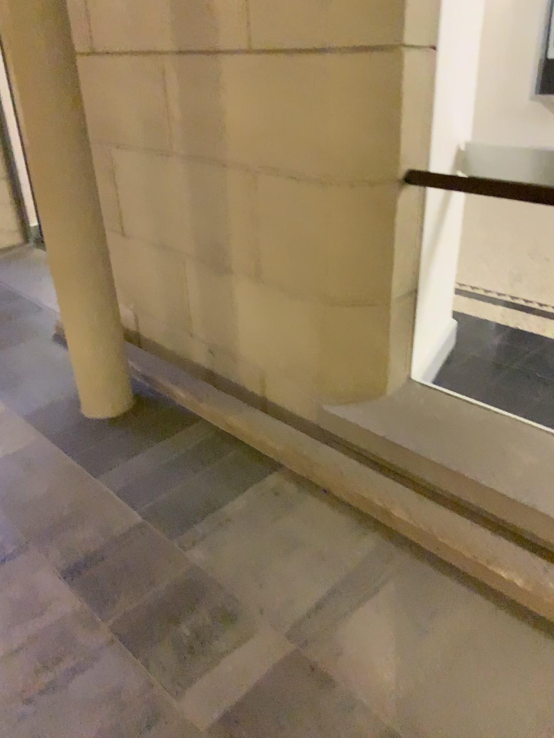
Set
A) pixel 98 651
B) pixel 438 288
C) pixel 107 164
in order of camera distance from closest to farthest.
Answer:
pixel 98 651, pixel 438 288, pixel 107 164

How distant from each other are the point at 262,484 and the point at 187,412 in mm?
554

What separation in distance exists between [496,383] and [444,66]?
132cm

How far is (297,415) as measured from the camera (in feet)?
8.14

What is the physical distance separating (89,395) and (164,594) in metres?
1.04

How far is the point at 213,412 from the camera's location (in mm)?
2422

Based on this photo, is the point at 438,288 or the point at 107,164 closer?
the point at 438,288

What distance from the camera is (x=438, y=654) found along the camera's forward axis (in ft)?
4.94

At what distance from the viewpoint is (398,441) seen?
83.3 inches

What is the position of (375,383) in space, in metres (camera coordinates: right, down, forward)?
(0.37, 0.08, 2.31)

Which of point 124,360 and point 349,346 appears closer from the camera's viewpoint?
point 349,346

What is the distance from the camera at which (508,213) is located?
4.30 meters

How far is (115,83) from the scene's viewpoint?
2.61m

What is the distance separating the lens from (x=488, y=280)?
376 centimetres

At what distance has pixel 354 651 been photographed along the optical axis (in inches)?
59.9

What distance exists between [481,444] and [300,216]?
3.23 ft

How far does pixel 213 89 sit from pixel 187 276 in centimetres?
82

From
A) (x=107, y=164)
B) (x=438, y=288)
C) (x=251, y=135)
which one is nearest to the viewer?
(x=251, y=135)

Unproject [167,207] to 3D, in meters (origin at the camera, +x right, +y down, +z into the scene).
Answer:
(-0.47, -0.66, 2.65)

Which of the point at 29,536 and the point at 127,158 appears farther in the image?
the point at 127,158

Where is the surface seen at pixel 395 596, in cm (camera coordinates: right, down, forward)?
(32, 64, 166)

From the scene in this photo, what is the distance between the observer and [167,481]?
214 cm

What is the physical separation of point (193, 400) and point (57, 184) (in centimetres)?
95
